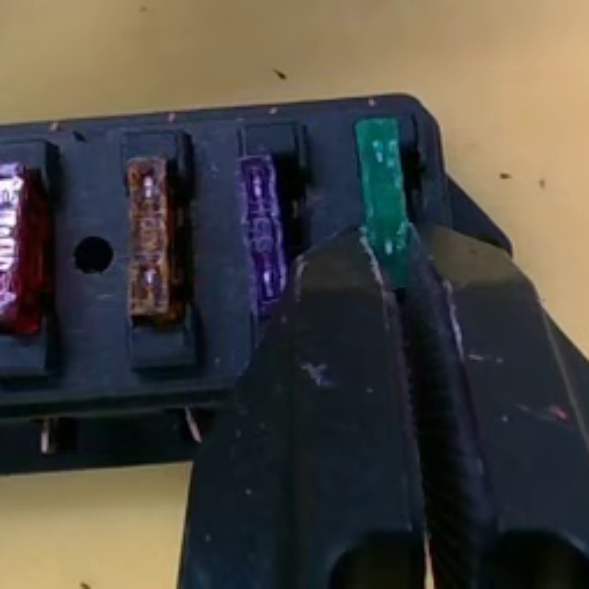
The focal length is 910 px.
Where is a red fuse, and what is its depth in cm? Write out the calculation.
Location: (17, 214)
Opposite edges: (9, 332), (24, 168)
Span in pixels = sqrt((24 - 9)^2 + (332 - 168)^2) = 165 px
Physical span ≈ 2.0 cm
Distance from the camera = focal length * physical span / span in pixels = 910 * 2.0 / 165 = 11.0 cm
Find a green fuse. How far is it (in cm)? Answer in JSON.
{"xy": [379, 135], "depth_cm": 10.5}
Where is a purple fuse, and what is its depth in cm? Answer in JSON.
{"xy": [258, 175], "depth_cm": 11.4}
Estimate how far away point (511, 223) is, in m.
0.141
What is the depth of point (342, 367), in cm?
6.9
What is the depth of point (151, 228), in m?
0.113
